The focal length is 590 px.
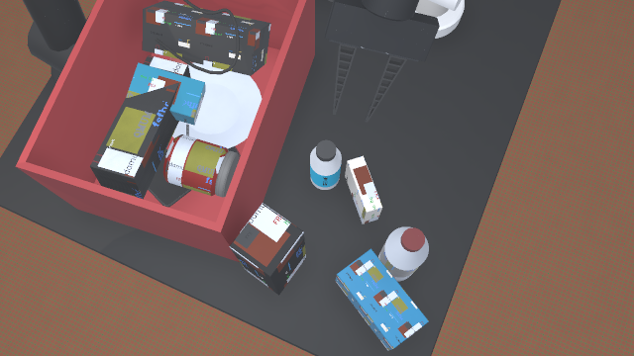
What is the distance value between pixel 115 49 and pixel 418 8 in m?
0.523

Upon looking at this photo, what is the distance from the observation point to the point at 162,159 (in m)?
0.981

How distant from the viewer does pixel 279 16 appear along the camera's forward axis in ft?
3.170

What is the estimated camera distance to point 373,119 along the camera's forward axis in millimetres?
1031

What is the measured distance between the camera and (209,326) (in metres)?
1.824

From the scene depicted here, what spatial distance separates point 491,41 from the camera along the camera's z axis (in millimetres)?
1079

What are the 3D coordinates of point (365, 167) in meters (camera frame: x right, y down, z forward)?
(0.073, -0.016, 0.922)

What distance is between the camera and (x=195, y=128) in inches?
38.45

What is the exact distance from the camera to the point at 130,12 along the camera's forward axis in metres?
0.943

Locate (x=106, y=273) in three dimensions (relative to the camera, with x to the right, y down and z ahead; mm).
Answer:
(-685, 311, 1874)

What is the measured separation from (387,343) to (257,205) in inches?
11.34

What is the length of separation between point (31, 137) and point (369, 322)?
0.555 meters

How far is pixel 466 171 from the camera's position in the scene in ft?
3.286

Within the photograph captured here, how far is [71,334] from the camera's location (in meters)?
1.812

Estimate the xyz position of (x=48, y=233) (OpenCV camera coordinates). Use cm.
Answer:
(-90.2, 18.8, 191.4)
